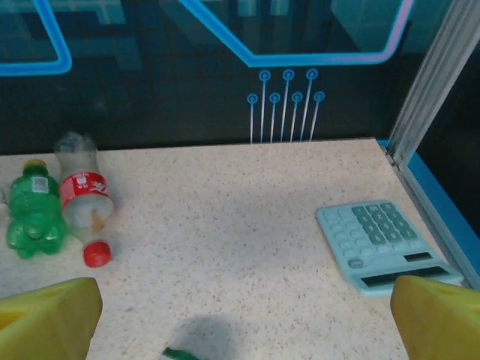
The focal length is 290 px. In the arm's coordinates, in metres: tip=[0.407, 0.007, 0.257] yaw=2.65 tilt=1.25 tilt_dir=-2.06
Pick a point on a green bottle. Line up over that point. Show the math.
Green bottle: pixel (34, 217)
Spot straight below the gripper: below the picture
Error right in the picture ~ -0.248 m
Error up in the picture ~ 0.172 m
Picture right, in the arm's axes = (cos(yaw), sin(yaw)) = (cos(2.65), sin(2.65)) = (-0.882, 0.472)
Picture up, in the arm's axes = (-sin(yaw), cos(yaw)) = (-0.472, -0.882)
Move = error right * picture right + error up * picture up = -0.248 * (-0.882, 0.472) + 0.172 * (-0.472, -0.882) = (0.138, -0.269) m
Goal = tip + move = (0.407, 0.007) + (0.138, -0.269) = (0.545, -0.262) m
Length of the move = sqrt(0.138**2 + (-0.269)**2) = 0.302 m
Lined up before moving (within 0.02 m)? 0.302 >= 0.02, so no
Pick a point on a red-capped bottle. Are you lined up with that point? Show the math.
Red-capped bottle: pixel (84, 208)
Spot straight below the gripper: below the picture
Error right in the picture ~ -0.195 m
Error up in the picture ~ 0.189 m
Picture right, in the arm's axes = (cos(yaw), sin(yaw)) = (cos(2.65), sin(2.65)) = (-0.882, 0.472)
Picture up, in the arm's axes = (-sin(yaw), cos(yaw)) = (-0.472, -0.882)
Move = error right * picture right + error up * picture up = -0.195 * (-0.882, 0.472) + 0.189 * (-0.472, -0.882) = (0.083, -0.259) m
Goal = tip + move = (0.407, 0.007) + (0.083, -0.259) = (0.490, -0.252) m
Length of the move = sqrt(0.083**2 + (-0.259)**2) = 0.272 m
Lined up (within 0.02 m)? 0.272 >= 0.02, so no
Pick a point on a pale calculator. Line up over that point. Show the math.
Pale calculator: pixel (382, 249)
Spot straight below the gripper: below the picture
Error right in the picture ~ 0.167 m
Error up in the picture ~ 0.150 m
Picture right, in the arm's axes = (cos(yaw), sin(yaw)) = (cos(2.65), sin(2.65)) = (-0.882, 0.472)
Picture up, in the arm's axes = (-sin(yaw), cos(yaw)) = (-0.472, -0.882)
Move = error right * picture right + error up * picture up = 0.167 * (-0.882, 0.472) + 0.150 * (-0.472, -0.882) = (-0.218, -0.053) m
Goal = tip + move = (0.407, 0.007) + (-0.218, -0.053) = (0.189, -0.046) m
Length of the move = sqrt((-0.218)**2 + (-0.053)**2) = 0.224 m
Lined up before moving (within 0.02 m)? 0.224 >= 0.02, so no
